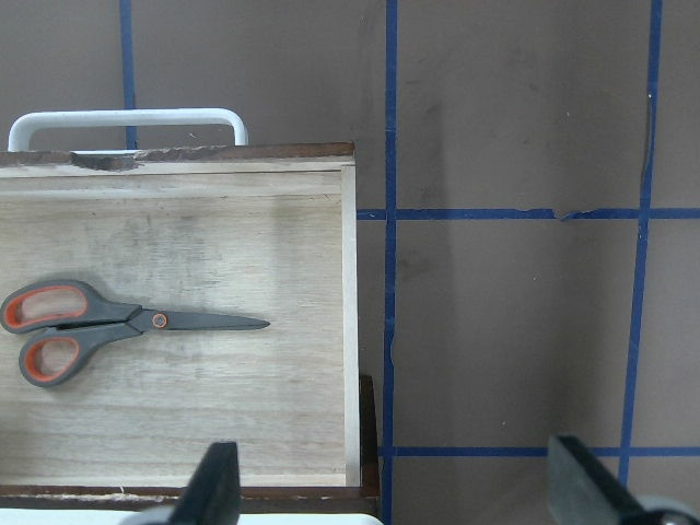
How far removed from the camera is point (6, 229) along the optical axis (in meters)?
0.383

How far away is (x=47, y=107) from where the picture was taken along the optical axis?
1.542ft

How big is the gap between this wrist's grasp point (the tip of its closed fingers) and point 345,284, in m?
0.190

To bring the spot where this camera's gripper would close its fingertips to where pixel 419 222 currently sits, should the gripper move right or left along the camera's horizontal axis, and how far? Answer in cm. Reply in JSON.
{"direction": "right", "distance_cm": 5.2}

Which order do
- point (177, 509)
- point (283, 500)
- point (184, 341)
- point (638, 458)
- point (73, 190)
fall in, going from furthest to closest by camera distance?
1. point (638, 458)
2. point (184, 341)
3. point (73, 190)
4. point (283, 500)
5. point (177, 509)

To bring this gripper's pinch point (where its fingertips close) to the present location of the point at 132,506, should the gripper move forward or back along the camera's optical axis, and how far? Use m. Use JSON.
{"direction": "forward", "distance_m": 0.137}

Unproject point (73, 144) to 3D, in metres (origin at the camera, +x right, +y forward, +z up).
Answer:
(-0.260, 0.475, 0.112)

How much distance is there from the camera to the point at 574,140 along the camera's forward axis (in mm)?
464

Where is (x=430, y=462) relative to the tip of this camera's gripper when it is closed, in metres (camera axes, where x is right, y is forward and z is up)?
(0.067, 0.352, -0.142)

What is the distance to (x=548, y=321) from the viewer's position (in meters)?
0.489

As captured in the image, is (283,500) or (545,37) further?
(545,37)

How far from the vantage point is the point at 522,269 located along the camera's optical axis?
1.583ft

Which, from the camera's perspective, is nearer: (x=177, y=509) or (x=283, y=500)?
(x=177, y=509)

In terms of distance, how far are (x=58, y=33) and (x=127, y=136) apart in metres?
0.109

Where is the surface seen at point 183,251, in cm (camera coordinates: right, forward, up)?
(-12.7, 38.2, 1.0)

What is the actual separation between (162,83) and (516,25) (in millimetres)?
324

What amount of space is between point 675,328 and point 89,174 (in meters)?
0.526

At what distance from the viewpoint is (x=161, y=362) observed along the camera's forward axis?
14.94 inches

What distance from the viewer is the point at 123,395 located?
1.246 ft

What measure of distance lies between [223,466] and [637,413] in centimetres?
49.7

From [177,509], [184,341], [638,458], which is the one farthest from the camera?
[638,458]

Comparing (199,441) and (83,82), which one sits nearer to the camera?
(199,441)

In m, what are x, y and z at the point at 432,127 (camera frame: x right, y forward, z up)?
(0.074, 0.465, 0.126)

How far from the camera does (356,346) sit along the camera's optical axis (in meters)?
0.344

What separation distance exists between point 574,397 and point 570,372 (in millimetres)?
27

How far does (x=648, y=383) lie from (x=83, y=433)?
19.91 inches

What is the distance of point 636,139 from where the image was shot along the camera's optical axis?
1.520 ft
